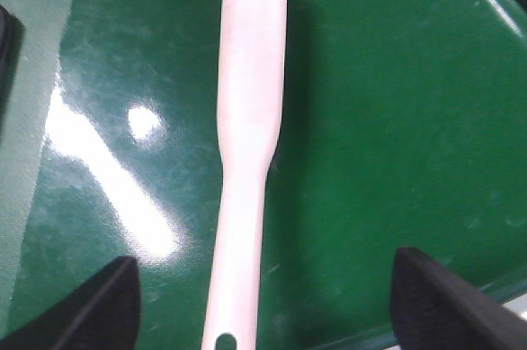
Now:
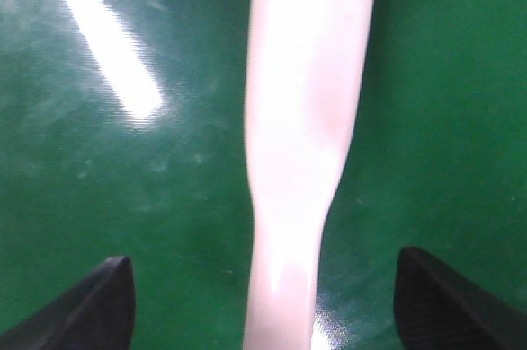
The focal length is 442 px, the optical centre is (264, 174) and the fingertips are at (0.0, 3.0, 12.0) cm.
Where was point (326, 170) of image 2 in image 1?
[262, 137]
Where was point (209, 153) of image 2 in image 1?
[200, 166]
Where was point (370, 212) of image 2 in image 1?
[313, 203]
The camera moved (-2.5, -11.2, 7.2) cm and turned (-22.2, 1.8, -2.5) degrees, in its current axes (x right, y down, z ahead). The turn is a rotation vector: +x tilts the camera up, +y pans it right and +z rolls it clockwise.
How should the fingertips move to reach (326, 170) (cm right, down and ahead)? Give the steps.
In image 1: (262, 137)
Lens distortion: small
With the camera's turn undone = (262, 137) rotated by (22.2, -1.8, 2.5) degrees = (253, -51)
Disparity in y = -51 - 170 = -221 px
Pixels from centre = -51 - 174 = -225 px
Depth = (focal length * move down - pixels from centre * move ahead) / disparity = (442 * (-11.2) - (-225) * 7.2) / (-221) = (-4950.4 - (-1620)) / (-221) = -3330.4 / (-221) = 15.1 cm
Right of the camera = (x - centre x) * depth / focal length = (326 - 264) * 15.1 / 442 = 2.1 cm
Down from the camera = (y - centre y) * depth / focal length = (170 - 174) * 15.1 / 442 = -0.1 cm
From the fingertips = (right, down, depth) - fingertips = (2.1, -0.1, 15.1) - (0.0, 3.0, 12.0) = (2.1, -3.1, 3.1) cm
Is that point where the fingertips would close? no
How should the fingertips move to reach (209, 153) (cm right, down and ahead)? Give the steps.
In image 1: (200, 166)
Lens distortion: small
With the camera's turn undone = (200, 166) rotated by (22.2, -1.8, 2.5) degrees = (184, -20)
Disparity in y = -20 - 153 = -173 px
Pixels from centre = -20 - 174 = -194 px
Depth = (focal length * move down - pixels from centre * move ahead) / disparity = (442 * (-11.2) - (-194) * 7.2) / (-173) = (-4950.4 - (-1396.8)) / (-173) = -3553.6 / (-173) = 20.5 cm
Right of the camera = (x - centre x) * depth / focal length = (209 - 264) * 20.5 / 442 = -2.6 cm
Down from the camera = (y - centre y) * depth / focal length = (153 - 174) * 20.5 / 442 = -1.0 cm
From the fingertips = (right, down, depth) - fingertips = (-2.6, -1.0, 20.5) - (0.0, 3.0, 12.0) = (-2.6, -4.0, 8.5) cm
Is that point where the fingertips would close? no
